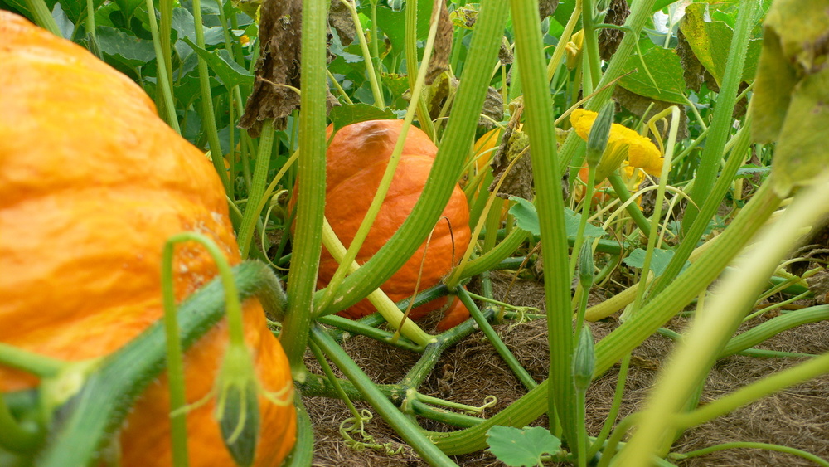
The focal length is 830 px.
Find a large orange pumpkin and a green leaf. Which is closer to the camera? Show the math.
Large orange pumpkin: at (404, 190), depth ≈ 106.1 cm
Green leaf: at (534, 226), depth ≈ 82.3 cm
Comparison: 82.3 < 106.1
Closer: green leaf
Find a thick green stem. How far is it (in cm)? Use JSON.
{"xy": [633, 324], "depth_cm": 70.3}
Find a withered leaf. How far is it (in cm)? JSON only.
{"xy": [521, 167], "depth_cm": 92.0}
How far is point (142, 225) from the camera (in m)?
0.590
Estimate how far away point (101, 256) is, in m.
0.567
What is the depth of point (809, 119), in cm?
52.1
